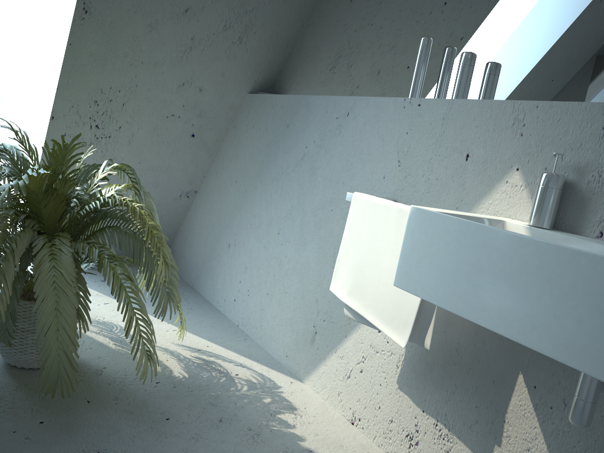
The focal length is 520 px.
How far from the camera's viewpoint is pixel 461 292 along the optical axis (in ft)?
3.68

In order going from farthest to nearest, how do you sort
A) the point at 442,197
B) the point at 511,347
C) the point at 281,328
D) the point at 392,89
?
1. the point at 281,328
2. the point at 392,89
3. the point at 442,197
4. the point at 511,347

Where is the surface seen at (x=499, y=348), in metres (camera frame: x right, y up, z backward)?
(0.56, -0.35, -1.48)

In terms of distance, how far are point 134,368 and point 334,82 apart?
5.01 ft

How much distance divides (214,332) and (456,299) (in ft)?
5.69

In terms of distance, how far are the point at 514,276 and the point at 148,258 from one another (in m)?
1.31

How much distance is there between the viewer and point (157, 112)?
2.80 meters

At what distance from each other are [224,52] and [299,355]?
1543 millimetres

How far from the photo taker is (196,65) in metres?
2.66

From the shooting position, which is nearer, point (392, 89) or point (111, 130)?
point (392, 89)

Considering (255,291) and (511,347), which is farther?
(255,291)

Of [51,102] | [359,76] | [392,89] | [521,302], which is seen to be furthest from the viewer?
[51,102]

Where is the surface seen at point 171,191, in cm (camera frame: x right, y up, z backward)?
(-82, 22, -329)

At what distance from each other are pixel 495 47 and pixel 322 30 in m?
1.06

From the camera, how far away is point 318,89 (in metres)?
2.54

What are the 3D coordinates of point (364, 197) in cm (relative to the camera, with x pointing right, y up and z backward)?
(20, 10, -171)

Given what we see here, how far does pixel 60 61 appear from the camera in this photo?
247cm

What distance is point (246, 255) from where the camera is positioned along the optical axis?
277cm

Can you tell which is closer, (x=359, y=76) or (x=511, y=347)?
(x=511, y=347)

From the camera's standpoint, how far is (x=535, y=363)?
1392 mm

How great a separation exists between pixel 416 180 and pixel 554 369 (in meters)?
0.74

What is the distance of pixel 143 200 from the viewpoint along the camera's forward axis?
89.9 inches

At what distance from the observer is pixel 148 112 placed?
278 cm
